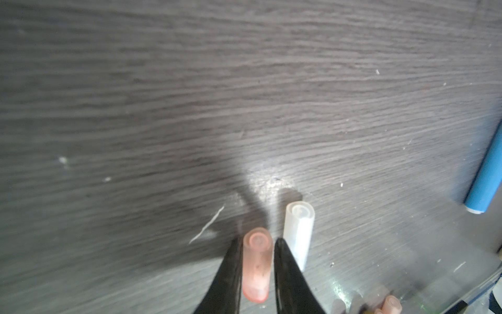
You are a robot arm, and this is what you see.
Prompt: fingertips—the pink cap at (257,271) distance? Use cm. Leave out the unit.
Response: 0.9

